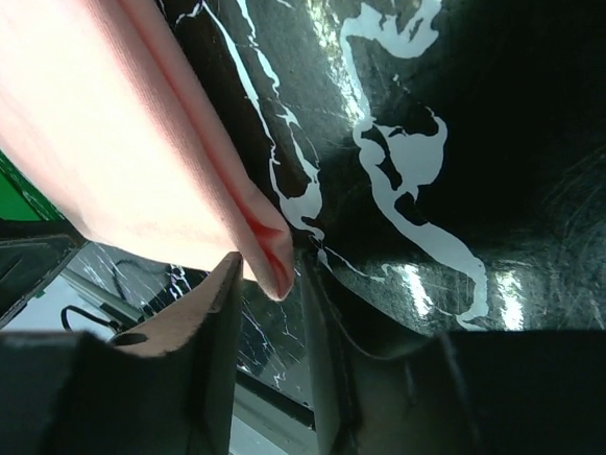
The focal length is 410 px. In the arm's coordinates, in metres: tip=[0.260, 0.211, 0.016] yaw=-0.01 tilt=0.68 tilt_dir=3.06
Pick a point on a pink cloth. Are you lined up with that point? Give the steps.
Pink cloth: at (59, 53)
Where the gripper would land if lowered vertically: (271, 262)
Error right in the picture ≈ -0.083 m
Error up in the picture ≈ 0.059 m
Picture right, in the arm's axes = (cos(yaw), sin(yaw)) = (cos(-0.01), sin(-0.01)) = (1.000, -0.010)
Picture up, in the arm's axes = (-sin(yaw), cos(yaw)) = (0.010, 1.000)
Move = error right × picture right + error up × picture up = -0.083 × (1.000, -0.010) + 0.059 × (0.010, 1.000) = (-0.082, 0.060) m
New position = tip + move = (0.260, 0.211) + (-0.082, 0.060) = (0.178, 0.271) m
Distance to move = √((-0.082)² + 0.060²) = 0.102 m
Lined up (within 0.02 m)? 0.102 ≥ 0.02, so no
